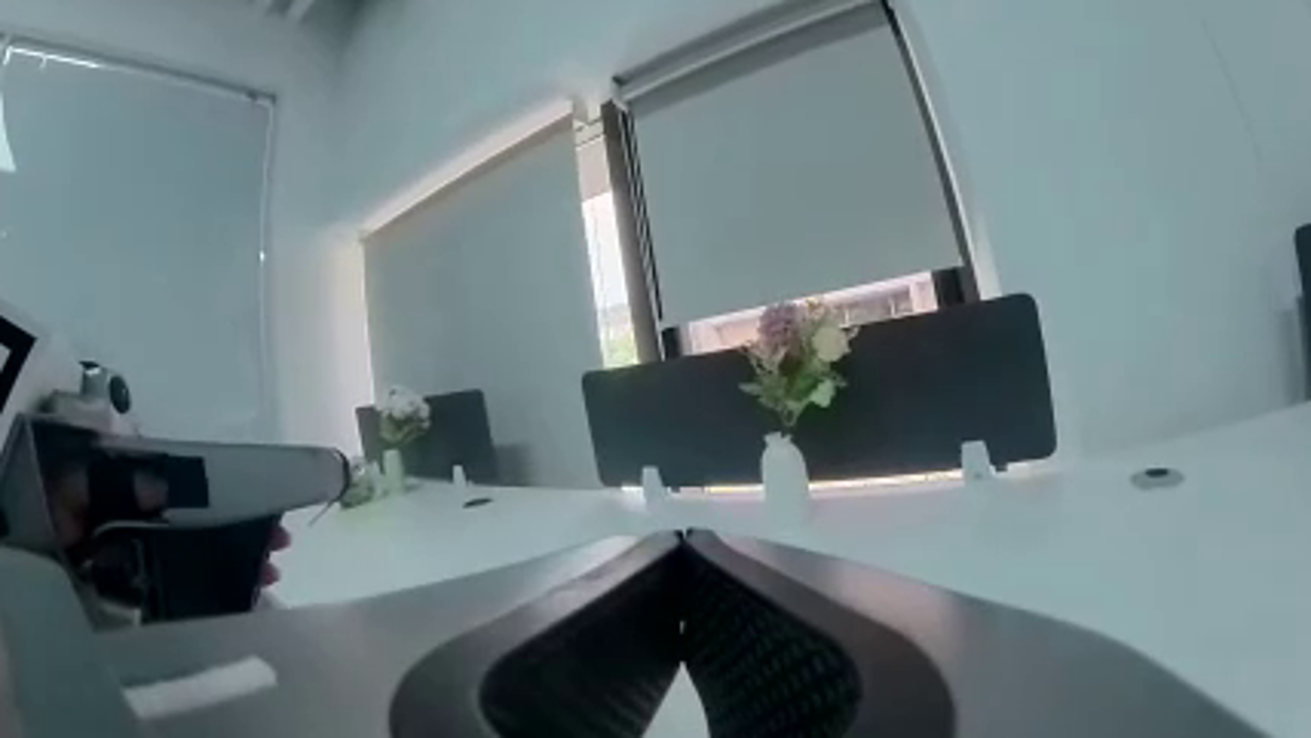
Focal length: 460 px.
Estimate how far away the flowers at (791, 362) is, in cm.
61.1
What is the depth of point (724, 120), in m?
1.04
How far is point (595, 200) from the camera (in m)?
1.23
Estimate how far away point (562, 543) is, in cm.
63.2
